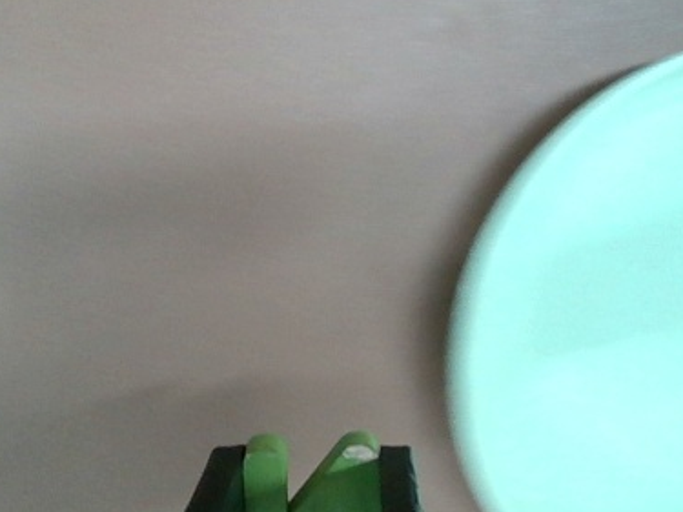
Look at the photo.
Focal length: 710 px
Input: Say the depth of the green N-shaped letter near x=306, y=507. (in cm)
Output: 14.8 centimeters
Input: What is the Euclidean distance between the green N-shaped letter near x=306, y=507 and point x=237, y=88? (in cm)
Output: 12.8 centimeters
Input: Give me the depth of point x=461, y=296. (in cm)
Output: 23.3 centimeters
